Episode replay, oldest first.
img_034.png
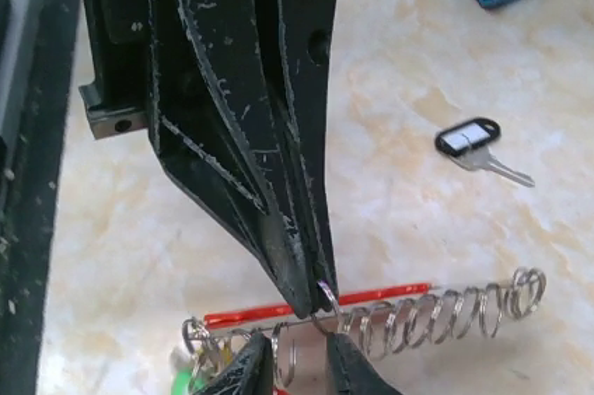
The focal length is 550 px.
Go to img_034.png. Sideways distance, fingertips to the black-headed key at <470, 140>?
right by 100 mm

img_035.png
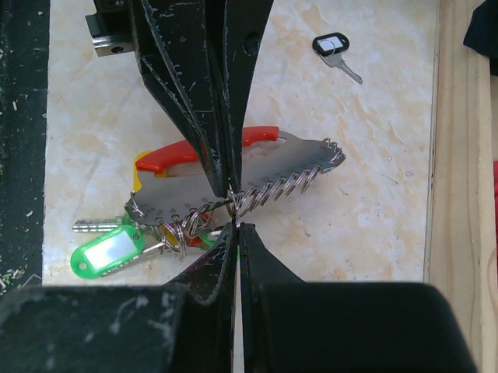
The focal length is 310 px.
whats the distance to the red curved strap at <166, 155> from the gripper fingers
87 mm

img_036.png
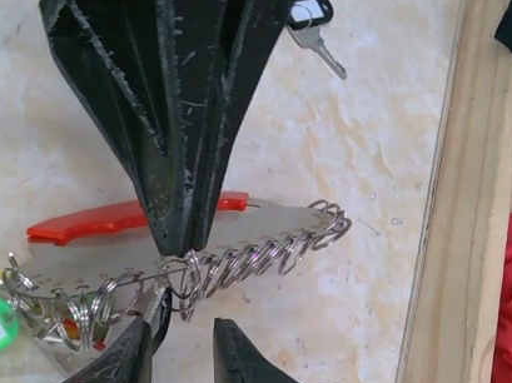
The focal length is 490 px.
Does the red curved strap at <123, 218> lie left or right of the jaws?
left

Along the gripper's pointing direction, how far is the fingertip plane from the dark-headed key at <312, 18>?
249 mm

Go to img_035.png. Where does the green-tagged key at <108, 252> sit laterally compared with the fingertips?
left by 85 mm

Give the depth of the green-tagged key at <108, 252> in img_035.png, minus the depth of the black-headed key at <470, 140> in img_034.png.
-151 mm

